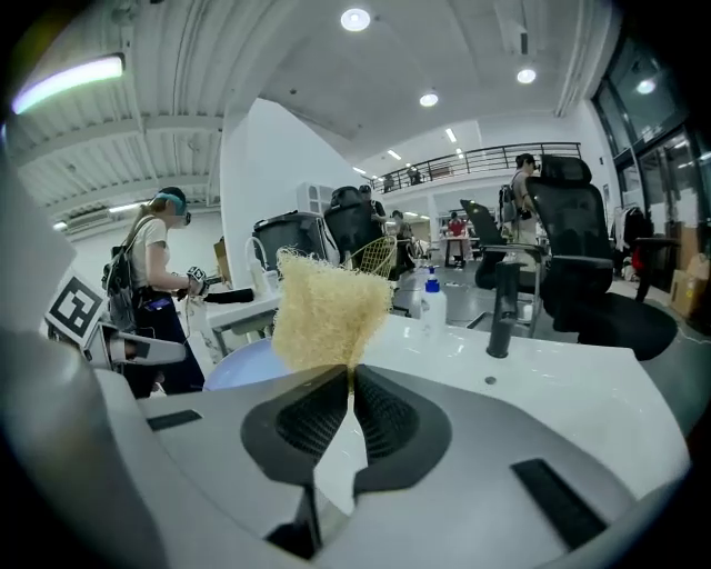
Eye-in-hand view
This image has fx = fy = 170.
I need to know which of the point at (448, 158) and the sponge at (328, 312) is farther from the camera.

the point at (448, 158)

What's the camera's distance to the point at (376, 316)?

10.3 cm

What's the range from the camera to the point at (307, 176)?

256.9 cm

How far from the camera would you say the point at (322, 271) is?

10.6 cm

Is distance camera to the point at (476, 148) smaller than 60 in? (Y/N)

N

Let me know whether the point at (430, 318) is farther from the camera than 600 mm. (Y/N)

N

